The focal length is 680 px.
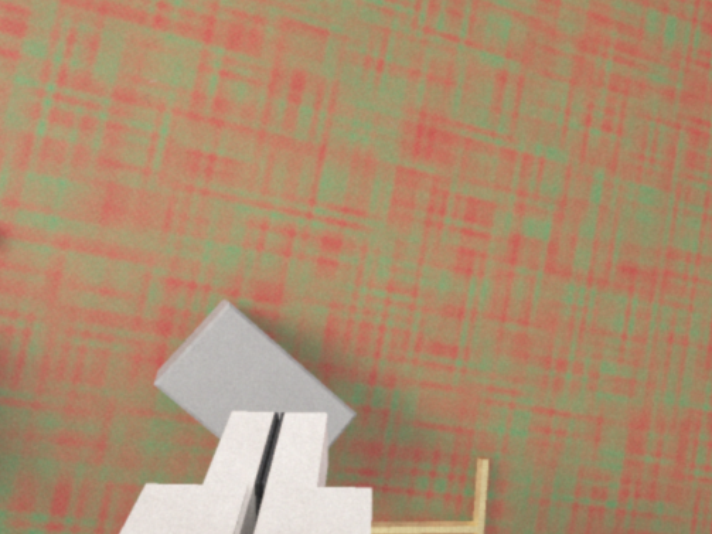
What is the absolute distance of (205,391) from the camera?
0.675 feet

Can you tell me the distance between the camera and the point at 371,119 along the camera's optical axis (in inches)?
10.07

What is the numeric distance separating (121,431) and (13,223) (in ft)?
0.253

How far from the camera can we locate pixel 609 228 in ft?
0.917

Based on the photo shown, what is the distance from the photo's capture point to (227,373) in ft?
0.680

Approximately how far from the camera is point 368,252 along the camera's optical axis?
254 mm

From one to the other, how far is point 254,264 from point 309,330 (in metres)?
0.031

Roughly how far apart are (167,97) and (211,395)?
4.13 inches

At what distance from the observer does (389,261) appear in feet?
0.841

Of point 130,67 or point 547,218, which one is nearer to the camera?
point 130,67

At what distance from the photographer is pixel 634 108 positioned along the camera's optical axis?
0.284 meters

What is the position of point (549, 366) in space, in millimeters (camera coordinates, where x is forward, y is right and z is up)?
(272, 78, -40)

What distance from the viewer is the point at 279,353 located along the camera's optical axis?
0.693 ft

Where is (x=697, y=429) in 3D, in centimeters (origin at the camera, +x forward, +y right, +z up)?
(28.8, 14.5, -6.9)

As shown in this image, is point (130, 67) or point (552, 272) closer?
point (130, 67)

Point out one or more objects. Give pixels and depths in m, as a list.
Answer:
- hex key [445, 526]: 0.255 m
- block [244, 376]: 0.208 m

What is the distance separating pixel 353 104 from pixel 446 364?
4.12 inches
